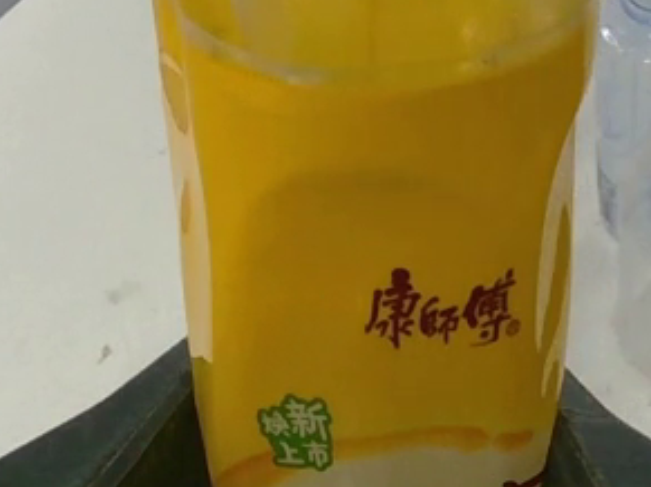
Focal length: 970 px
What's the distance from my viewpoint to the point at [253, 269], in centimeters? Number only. 8.9
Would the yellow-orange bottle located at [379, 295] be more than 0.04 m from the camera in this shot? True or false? True.
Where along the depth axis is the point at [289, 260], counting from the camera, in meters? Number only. 0.087
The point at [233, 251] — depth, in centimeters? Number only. 9.0
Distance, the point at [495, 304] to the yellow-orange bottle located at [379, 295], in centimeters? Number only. 1.1
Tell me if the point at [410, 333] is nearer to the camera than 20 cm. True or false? True.
